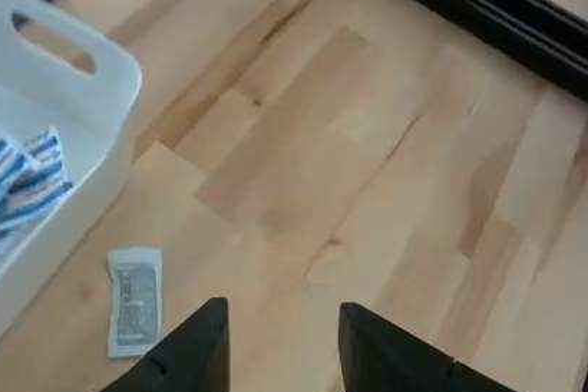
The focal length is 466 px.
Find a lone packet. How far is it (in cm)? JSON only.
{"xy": [133, 301], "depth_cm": 26.2}
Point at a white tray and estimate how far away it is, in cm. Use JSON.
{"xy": [94, 84], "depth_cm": 26.2}
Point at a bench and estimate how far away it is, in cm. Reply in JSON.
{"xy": [387, 164], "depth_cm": 34.2}
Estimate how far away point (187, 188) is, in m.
0.303
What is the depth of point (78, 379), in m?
0.243
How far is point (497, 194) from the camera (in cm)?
34.9
